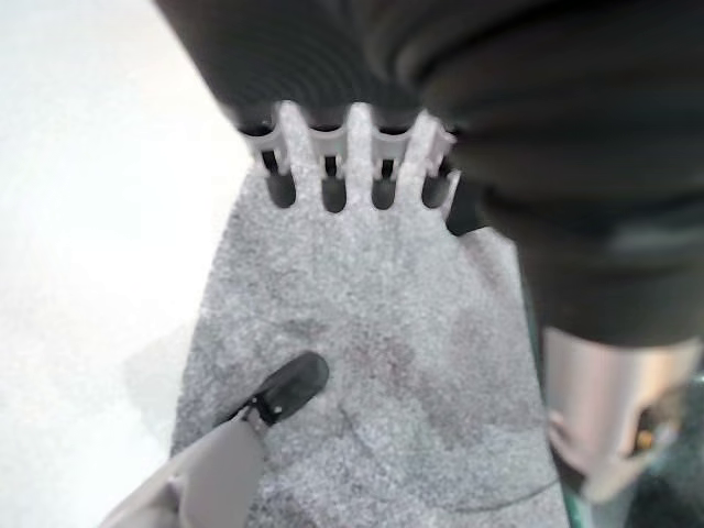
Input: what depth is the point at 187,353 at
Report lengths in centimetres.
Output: 56.0 centimetres
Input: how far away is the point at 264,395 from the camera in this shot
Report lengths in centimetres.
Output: 50.8 centimetres
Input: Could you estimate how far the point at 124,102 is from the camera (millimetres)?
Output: 643 millimetres
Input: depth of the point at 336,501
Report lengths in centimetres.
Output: 53.6 centimetres
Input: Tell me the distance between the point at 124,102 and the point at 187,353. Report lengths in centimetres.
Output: 49.0 centimetres
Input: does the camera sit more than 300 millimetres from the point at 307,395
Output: yes
